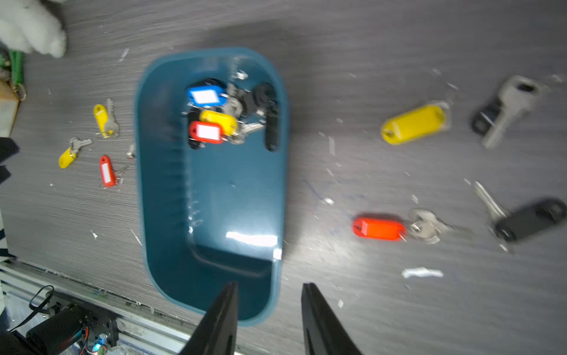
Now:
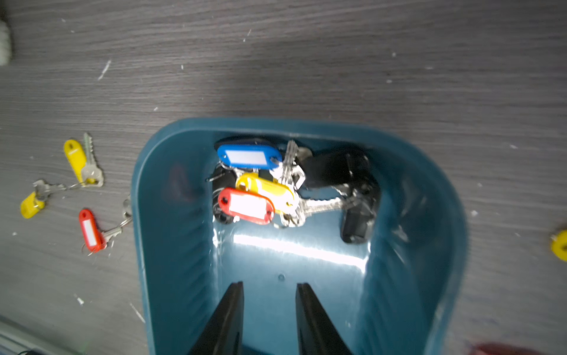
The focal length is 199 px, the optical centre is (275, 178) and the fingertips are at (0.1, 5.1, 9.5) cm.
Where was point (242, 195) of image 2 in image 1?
[204, 125]
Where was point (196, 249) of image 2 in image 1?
[176, 167]
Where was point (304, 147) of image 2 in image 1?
[241, 89]
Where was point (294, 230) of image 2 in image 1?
[238, 147]
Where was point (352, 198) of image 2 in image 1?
[268, 117]
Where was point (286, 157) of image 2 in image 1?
[228, 91]
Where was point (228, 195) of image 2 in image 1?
[196, 126]
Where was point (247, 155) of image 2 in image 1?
[205, 94]
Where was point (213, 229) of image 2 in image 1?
[187, 153]
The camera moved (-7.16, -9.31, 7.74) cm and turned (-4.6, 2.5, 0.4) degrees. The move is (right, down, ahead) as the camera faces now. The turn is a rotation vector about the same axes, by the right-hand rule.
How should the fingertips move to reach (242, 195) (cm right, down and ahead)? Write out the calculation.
Same point in image 1: (204, 125)
Lens distortion: small, but non-square pixels can throw off triangulation
Depth ≈ 14.5 cm
Right of the camera = (x − centre x) × depth / focal length = (242 − 275) × 14.5 / 199 = -2.4 cm
Down from the camera = (y − centre y) × depth / focal length = (195 − 178) × 14.5 / 199 = 1.2 cm
Offset = (right, down, depth) − fingertips = (-2.4, 1.2, 14.5) − (0.1, 5.1, 9.5) = (-2.5, -3.9, 5.0) cm
Between the fingers? no
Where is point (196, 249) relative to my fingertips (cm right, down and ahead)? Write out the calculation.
Same point in image 1: (176, 167)
Lens distortion: small
Corrected for the turn = (176, 167) rotated by (4.6, -2.5, -0.4) degrees = (164, 151)
Parallax in y = 151 − 249 = -98 px
Pixels from centre = 151 − 178 = -27 px
Depth = (focal length × move down − pixels from centre × move ahead) / parallax = (199 × (-9.31) − (-27) × 7.74) / (-98) = (-1852.69 − (-208.98)) / (-98) = -1643.71 / (-98) = 16.8 cm
Right of the camera ≈ -6.7 cm
Down from the camera ≈ 5.6 cm
Offset = (right, down, depth) − fingertips = (-6.7, 5.6, 16.8) − (0.1, 5.1, 9.5) = (-6.8, 0.5, 7.3) cm
Between the fingers? no
